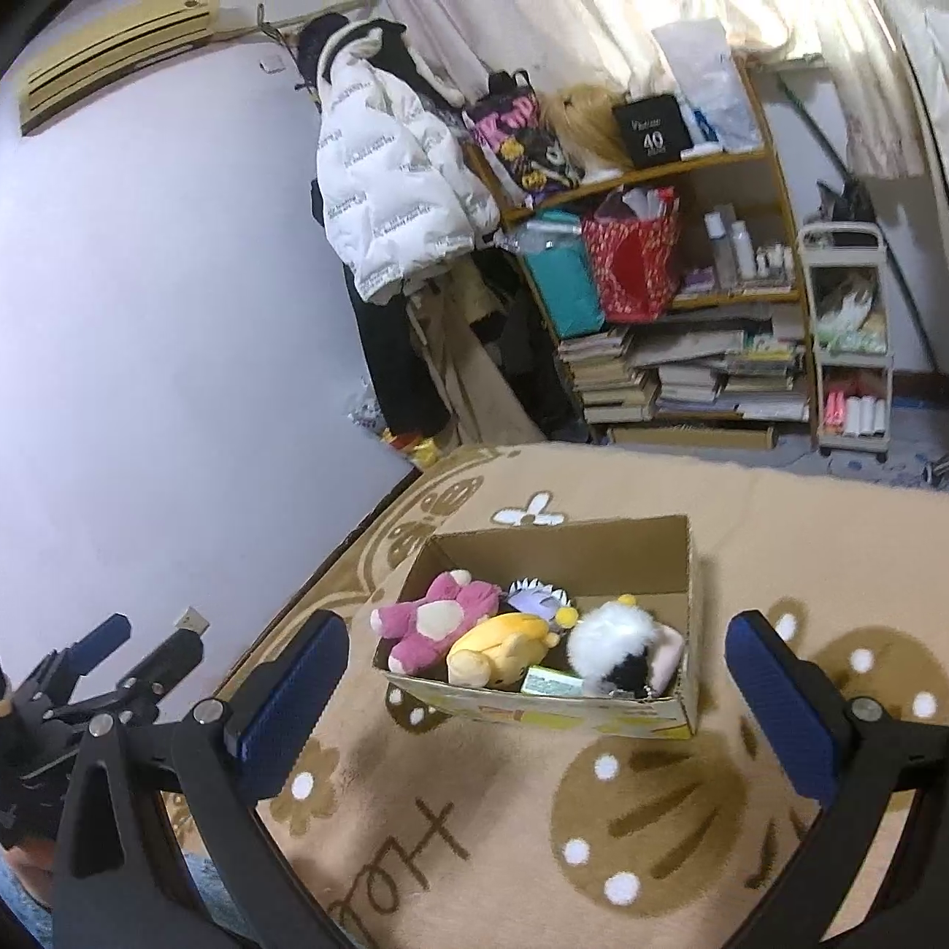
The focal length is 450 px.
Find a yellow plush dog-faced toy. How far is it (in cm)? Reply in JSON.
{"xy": [492, 657], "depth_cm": 28.1}
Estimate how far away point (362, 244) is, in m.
0.82
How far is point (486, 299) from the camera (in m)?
1.20
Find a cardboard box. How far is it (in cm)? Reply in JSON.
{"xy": [597, 561], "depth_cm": 38.1}
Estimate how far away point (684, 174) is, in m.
0.88
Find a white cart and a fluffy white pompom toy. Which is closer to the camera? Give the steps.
White cart: at (816, 239), depth ≈ 68.7 cm
Fluffy white pompom toy: at (617, 631), depth ≈ 28.3 cm
Comparison: 28.3 < 68.7
Closer: fluffy white pompom toy
